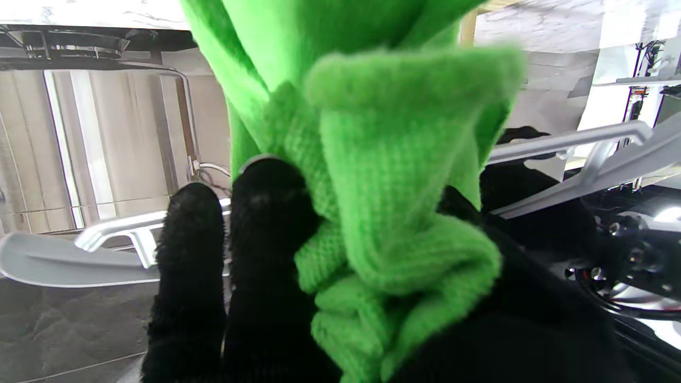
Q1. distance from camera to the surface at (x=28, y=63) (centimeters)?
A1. I'd say 38.7 centimeters.

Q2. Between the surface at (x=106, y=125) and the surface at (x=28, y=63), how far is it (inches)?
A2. About 4.5 inches.

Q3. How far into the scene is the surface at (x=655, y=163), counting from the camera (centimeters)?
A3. I'd say 17.7 centimeters.

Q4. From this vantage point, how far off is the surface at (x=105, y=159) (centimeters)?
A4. 43.9 centimeters or so.

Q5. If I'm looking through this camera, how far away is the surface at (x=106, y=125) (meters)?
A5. Looks like 0.434 meters.

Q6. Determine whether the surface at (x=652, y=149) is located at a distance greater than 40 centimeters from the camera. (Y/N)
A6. N

